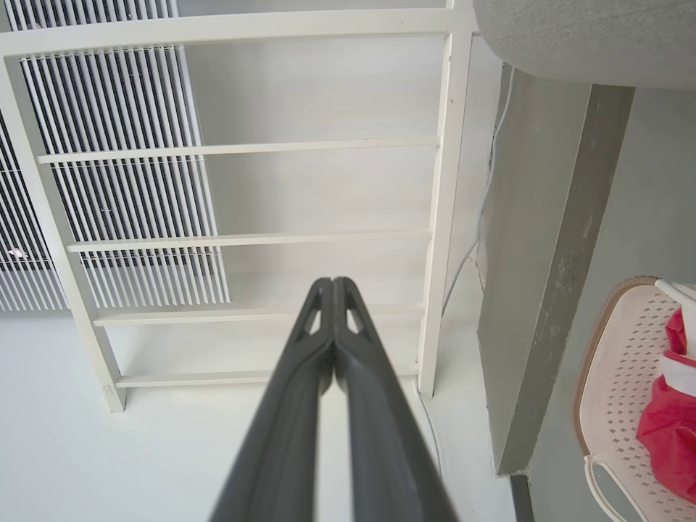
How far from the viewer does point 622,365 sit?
490 millimetres

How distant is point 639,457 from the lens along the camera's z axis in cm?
47.8

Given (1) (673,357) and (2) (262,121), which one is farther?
(2) (262,121)

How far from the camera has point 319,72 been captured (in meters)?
0.852

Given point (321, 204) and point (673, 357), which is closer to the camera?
point (673, 357)

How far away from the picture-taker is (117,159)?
2.197 feet

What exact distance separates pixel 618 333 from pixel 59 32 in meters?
1.004

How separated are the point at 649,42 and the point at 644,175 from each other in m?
0.452

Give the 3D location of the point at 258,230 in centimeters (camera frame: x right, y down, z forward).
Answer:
(-25.6, -8.9, 100.7)

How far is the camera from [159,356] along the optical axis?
37.39 inches

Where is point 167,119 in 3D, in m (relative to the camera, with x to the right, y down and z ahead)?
(-0.371, -0.292, 0.700)

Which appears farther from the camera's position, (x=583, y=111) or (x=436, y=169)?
(x=436, y=169)

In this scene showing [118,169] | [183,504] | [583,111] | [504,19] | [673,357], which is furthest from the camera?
[183,504]

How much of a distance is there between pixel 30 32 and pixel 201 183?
1.301ft

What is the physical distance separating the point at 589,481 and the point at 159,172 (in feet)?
2.897

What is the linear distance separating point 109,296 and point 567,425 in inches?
43.12

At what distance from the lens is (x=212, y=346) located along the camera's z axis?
3.184 feet

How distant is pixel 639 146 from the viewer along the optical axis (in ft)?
1.804

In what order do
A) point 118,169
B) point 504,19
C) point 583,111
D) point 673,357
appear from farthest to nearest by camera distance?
point 118,169, point 583,111, point 673,357, point 504,19

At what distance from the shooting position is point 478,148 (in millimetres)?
927

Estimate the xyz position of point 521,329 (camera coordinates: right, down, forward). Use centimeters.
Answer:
(37.4, 14.7, 79.0)

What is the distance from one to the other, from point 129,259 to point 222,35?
1.733 ft

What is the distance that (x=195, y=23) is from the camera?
1.936 feet
